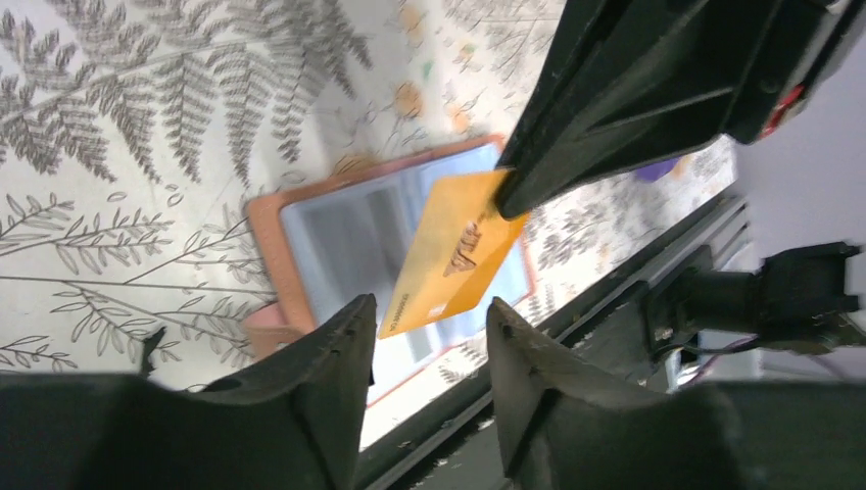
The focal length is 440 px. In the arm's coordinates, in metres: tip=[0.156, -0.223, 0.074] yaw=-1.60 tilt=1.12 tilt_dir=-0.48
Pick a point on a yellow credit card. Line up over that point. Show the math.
Yellow credit card: at (454, 255)
Going straight down, the gripper lands at: (398, 302)
Offset right in the image ~ 0.015 m
Offset up in the image ~ 0.017 m
Image right, in the arm's axes = (cos(yaw), sin(yaw)) = (cos(-1.60), sin(-1.60)) = (-0.029, -1.000)
Image up, in the arm's axes = (-sin(yaw), cos(yaw)) = (1.000, -0.029)
Move = offset right * image right + offset up * image up = 0.015 * (-0.029, -1.000) + 0.017 * (1.000, -0.029) = (0.017, -0.015) m
Goal = tip + move = (0.156, -0.223) + (0.017, -0.015) = (0.173, -0.238) m
Length of the move = sqrt(0.017**2 + (-0.015)**2) = 0.023 m
Lined up before the move (within 0.02 m)? 0.023 >= 0.02, so no
